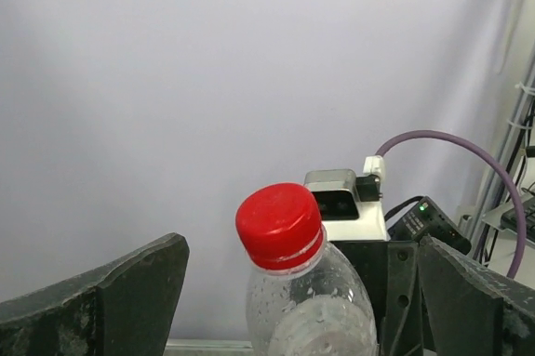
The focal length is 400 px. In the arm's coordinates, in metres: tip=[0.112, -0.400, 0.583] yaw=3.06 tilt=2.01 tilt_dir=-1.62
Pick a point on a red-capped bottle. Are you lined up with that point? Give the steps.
Red-capped bottle: pixel (311, 323)
Going straight down, the gripper lands at: (300, 243)
Offset right in the picture ~ 0.007 m
Offset up in the picture ~ -0.002 m
Picture right, in the arm's axes = (cos(yaw), sin(yaw)) = (cos(3.06), sin(3.06)) = (-0.997, 0.082)
Picture up, in the arm's axes = (-sin(yaw), cos(yaw)) = (-0.082, -0.997)
Move = offset right * picture right + offset up * picture up = 0.007 * (-0.997, 0.082) + (-0.002) * (-0.082, -0.997) = (-0.007, 0.003) m
Target = tip + move = (0.112, -0.400) + (-0.007, 0.003) = (0.105, -0.397) m
Length of the move = sqrt((-0.007)**2 + 0.003**2) = 0.008 m
Lined up (within 0.02 m)? 0.008 < 0.02, so yes
